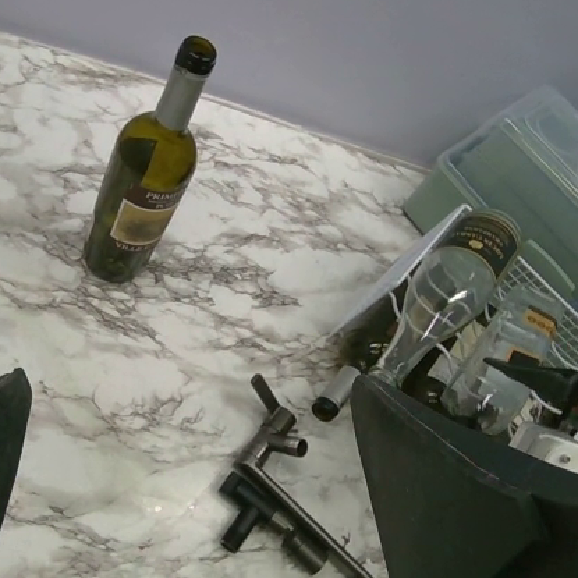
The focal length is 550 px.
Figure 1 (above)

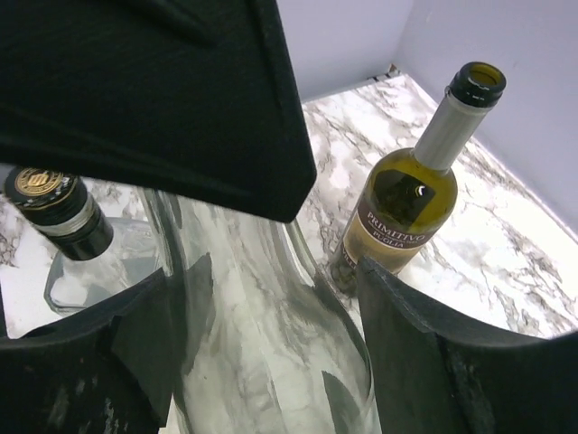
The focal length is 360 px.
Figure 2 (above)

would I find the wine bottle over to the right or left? right
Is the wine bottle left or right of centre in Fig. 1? left
